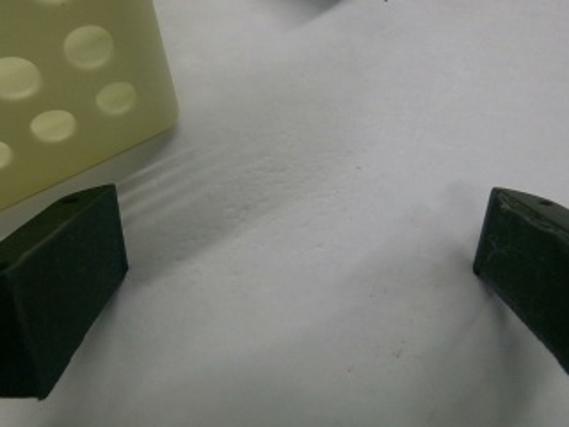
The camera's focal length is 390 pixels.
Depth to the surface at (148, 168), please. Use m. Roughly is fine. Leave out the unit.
0.11
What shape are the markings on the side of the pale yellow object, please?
They are round, looking like circles or slightly flattened ovals.
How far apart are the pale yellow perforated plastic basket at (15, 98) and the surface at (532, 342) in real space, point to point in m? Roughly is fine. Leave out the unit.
0.13
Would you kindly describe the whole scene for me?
The photo looks down at a mostly bare, whitish surface with soft shadows and a few tiny specks. Two dark gripper fingers reach in from the left and right edges with nothing between them. Part of a pale yellow object with round markings is in the upper left corner, and a bit of something dark shows at the top edge.
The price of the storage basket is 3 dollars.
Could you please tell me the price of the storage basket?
3 dollars
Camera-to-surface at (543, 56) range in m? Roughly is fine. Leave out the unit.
0.13
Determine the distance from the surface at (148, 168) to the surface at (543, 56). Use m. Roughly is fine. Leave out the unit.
0.14
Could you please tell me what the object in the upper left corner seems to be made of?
It seems to be made of plastic.
